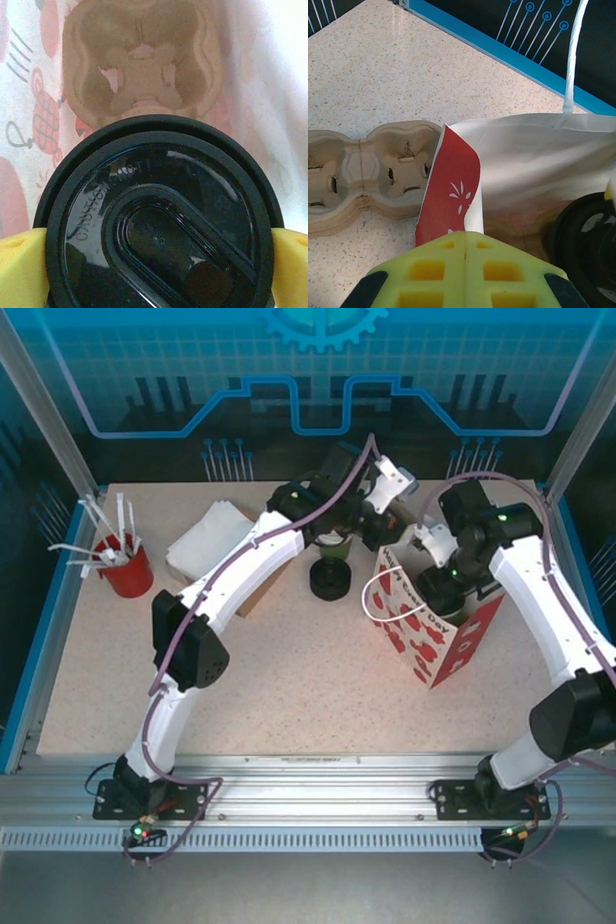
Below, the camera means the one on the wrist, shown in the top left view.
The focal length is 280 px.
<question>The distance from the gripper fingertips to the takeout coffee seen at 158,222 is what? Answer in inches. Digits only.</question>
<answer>0.4</answer>
